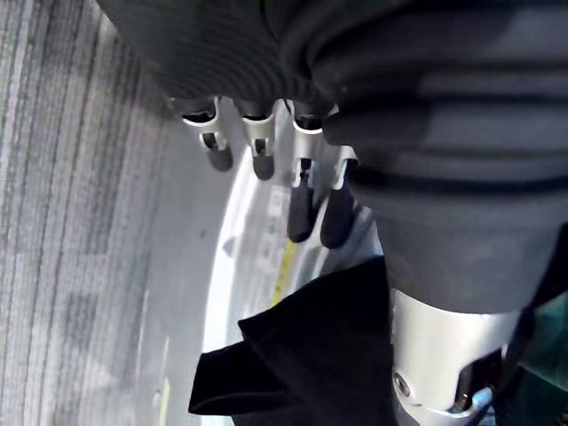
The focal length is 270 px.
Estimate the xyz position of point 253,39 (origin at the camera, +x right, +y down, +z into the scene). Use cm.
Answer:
(-0.9, -4.1, 6.1)

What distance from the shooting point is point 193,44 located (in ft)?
0.22

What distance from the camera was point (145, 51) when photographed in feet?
0.23

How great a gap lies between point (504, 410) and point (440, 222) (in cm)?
7.0

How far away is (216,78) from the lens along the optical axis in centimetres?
7.7

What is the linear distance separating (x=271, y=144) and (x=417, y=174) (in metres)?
0.10

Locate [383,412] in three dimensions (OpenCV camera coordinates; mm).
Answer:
(25, 51, 73)

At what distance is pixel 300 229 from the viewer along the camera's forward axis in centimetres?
13.7

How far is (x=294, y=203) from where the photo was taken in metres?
0.14

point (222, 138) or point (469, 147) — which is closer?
point (469, 147)

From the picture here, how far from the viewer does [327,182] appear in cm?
14.4

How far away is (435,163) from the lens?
45 mm

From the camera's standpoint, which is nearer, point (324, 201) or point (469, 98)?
point (469, 98)

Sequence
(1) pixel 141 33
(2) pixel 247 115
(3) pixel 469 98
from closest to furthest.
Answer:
1. (3) pixel 469 98
2. (1) pixel 141 33
3. (2) pixel 247 115

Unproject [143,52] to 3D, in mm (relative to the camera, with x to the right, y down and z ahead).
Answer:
(-40, -46, 72)

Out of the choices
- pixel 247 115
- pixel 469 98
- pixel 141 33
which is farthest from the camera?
pixel 247 115

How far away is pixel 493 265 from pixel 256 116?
0.10m

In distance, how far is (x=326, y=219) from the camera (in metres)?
0.13

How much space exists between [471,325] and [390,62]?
0.169 feet

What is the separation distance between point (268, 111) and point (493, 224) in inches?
3.94

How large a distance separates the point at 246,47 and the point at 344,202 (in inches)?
3.04

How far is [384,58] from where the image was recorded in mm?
45

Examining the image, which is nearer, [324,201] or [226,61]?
[226,61]
